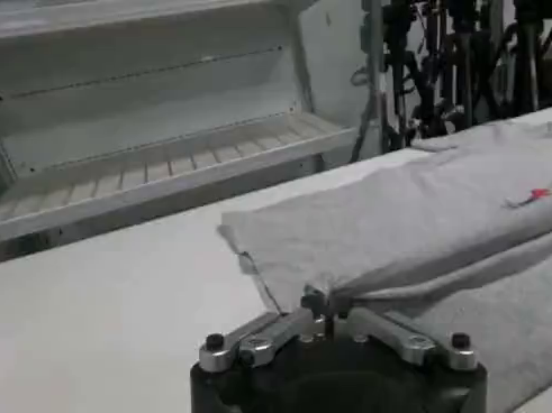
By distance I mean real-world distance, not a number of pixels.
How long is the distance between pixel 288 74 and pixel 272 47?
9.6 cm

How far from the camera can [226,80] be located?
118.2 cm

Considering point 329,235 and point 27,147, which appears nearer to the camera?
point 329,235

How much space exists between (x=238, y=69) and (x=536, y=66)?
101.5 centimetres

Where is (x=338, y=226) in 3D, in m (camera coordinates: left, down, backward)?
(-0.069, 0.022, -0.403)

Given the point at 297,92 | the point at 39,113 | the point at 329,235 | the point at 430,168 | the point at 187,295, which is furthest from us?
the point at 297,92

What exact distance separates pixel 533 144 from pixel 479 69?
0.952 m

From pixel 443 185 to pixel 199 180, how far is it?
0.596m

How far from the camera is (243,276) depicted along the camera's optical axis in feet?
1.166

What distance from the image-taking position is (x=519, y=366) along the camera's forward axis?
0.684 feet

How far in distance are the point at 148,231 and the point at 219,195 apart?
783 mm

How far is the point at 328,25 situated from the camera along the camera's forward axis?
48.62 inches

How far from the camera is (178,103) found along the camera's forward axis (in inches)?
45.78

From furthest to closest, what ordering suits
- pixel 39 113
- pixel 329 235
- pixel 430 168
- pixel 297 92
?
pixel 297 92, pixel 39 113, pixel 430 168, pixel 329 235

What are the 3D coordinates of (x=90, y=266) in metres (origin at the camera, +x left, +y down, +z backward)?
(0.205, 0.067, -0.426)

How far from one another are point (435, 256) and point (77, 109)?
1098 millimetres

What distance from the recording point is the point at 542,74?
1234 millimetres

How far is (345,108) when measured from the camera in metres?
1.326

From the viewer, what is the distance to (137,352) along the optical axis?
11.39 inches

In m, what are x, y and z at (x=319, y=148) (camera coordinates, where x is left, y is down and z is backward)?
(-0.114, -0.149, -0.955)

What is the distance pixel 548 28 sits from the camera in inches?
51.92

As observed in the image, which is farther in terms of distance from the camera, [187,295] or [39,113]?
[39,113]

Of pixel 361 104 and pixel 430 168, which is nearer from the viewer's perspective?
pixel 430 168
